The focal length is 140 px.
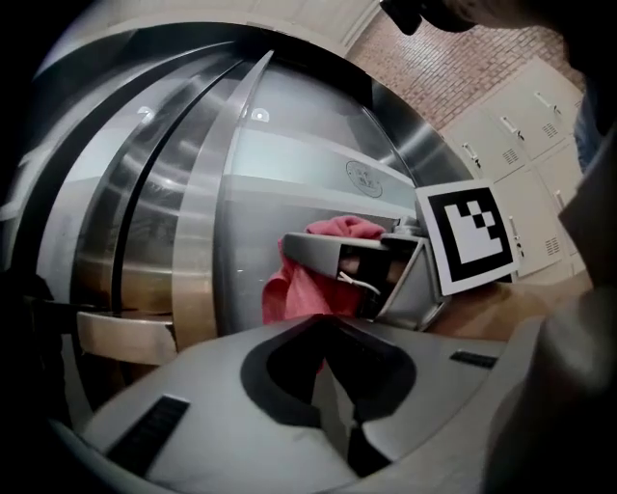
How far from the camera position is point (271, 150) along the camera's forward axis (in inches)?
9.90

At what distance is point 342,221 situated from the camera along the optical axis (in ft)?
0.433

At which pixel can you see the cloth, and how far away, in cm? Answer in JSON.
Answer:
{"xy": [313, 285], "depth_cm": 11.3}

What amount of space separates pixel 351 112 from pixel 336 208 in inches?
27.36

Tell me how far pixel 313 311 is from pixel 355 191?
0.293m

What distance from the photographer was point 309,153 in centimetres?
29.7

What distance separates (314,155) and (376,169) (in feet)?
0.764

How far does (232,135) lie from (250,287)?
0.257m

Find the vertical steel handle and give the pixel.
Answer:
(207, 233)

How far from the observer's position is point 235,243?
175 millimetres

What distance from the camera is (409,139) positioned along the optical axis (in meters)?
0.602

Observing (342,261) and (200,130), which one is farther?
(200,130)

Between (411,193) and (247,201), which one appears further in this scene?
(411,193)

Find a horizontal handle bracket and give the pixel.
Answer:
(126, 335)

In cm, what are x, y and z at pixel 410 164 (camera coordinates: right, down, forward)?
(49.6, -41.5, 61.2)

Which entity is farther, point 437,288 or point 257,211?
point 257,211

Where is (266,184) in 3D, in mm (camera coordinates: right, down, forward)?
(-78, -98, 221)

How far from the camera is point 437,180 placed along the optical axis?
0.521 m

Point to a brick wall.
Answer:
[434,59]

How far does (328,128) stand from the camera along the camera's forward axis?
0.387 metres

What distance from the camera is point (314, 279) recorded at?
11.6 cm
